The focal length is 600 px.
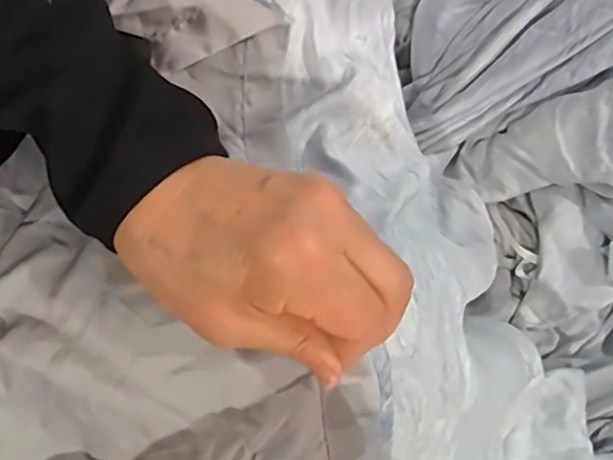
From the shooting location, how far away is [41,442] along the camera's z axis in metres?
0.271

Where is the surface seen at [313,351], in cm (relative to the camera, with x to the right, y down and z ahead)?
(0.3, 4.9, 24.3)

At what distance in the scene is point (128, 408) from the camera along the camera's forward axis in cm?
26.0

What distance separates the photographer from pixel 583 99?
1.997 ft

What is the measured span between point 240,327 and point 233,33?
0.612 feet

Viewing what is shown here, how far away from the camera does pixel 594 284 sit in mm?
642

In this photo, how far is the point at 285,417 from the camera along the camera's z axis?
0.270m

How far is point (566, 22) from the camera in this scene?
0.637m

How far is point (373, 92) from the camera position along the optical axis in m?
0.377

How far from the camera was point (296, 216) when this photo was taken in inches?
8.14

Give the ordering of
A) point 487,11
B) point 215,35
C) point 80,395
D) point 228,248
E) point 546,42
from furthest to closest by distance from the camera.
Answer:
point 487,11, point 546,42, point 215,35, point 80,395, point 228,248

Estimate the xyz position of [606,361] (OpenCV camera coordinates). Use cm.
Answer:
(31.5, 13.8, 64.7)

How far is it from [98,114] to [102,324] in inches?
3.81

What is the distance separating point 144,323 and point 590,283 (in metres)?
0.530

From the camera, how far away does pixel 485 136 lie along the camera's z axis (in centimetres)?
70.7

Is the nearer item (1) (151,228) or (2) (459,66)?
(1) (151,228)

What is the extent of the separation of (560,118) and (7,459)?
580 millimetres

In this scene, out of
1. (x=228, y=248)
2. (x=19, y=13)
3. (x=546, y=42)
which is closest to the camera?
(x=228, y=248)

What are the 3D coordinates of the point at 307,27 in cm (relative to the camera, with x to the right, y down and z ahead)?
(0.0, -13.0, 38.5)

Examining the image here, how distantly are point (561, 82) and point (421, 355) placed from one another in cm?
47.1

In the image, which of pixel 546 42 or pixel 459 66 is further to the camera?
pixel 459 66

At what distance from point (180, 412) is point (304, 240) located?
0.373 ft
